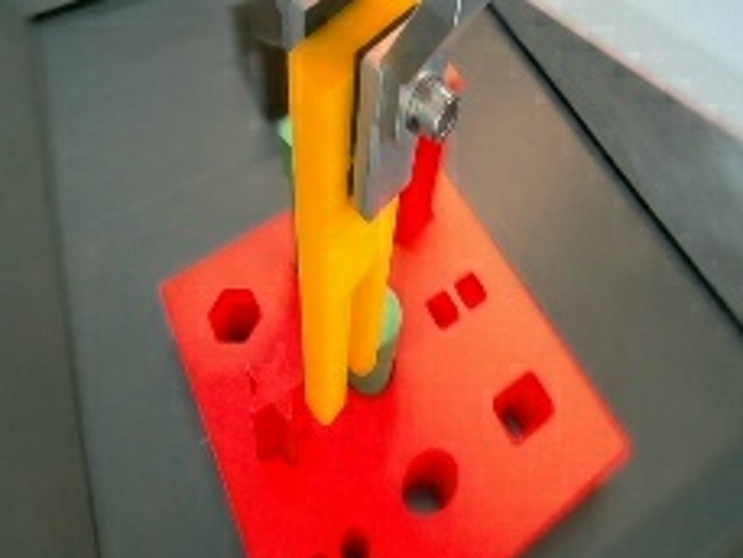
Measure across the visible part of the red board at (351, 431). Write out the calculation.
Real size ~ 22.7 cm
Edges: (231, 501), (543, 321)
Size in the image = sqrt((543 - 231)**2 + (501 - 321)**2) = 360 px
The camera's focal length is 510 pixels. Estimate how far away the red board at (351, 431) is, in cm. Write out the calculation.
Depth = focal length * real size / size in the image = 510 * 22.7 / 360 = 32.2 cm
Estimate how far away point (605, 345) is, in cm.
40.0
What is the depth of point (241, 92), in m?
0.526
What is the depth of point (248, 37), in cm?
54.0
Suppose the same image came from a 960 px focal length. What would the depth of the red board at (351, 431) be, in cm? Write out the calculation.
Depth = focal length * real size / size in the image = 960 * 22.7 / 360 = 60.5 cm
